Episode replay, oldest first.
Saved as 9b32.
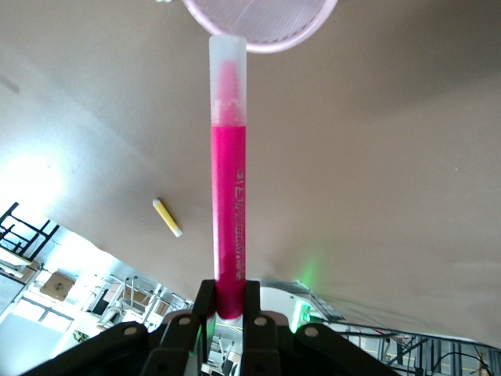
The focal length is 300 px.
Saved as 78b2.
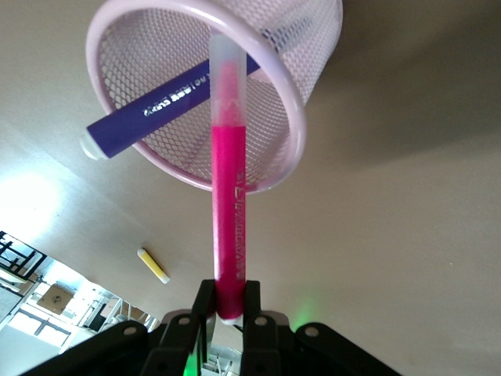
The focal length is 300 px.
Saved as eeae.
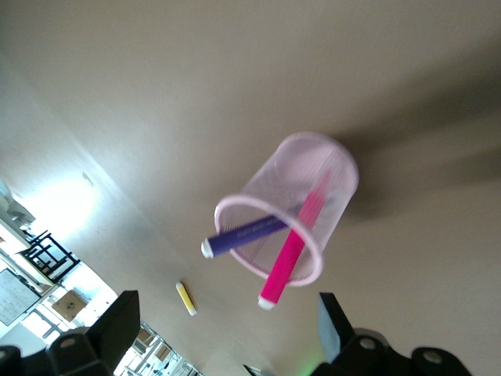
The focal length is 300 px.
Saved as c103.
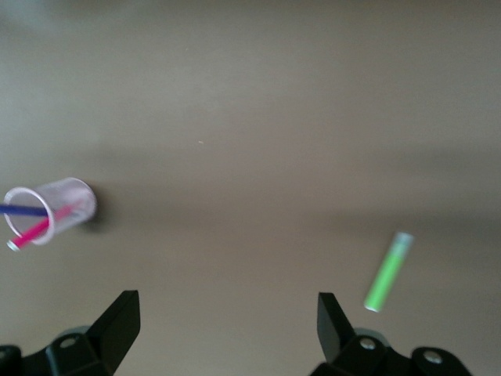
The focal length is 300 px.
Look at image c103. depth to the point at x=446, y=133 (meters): 0.391
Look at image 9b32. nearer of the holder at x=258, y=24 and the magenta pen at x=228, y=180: magenta pen
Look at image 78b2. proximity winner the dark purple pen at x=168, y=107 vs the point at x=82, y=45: dark purple pen at x=168, y=107
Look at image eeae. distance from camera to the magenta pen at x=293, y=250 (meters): 0.230
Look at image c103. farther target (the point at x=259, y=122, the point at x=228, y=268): point at x=228, y=268
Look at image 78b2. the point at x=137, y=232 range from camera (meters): 0.533
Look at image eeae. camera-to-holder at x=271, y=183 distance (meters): 0.210
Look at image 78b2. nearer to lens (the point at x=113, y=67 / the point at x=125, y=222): point at x=113, y=67
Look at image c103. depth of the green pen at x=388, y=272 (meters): 0.443
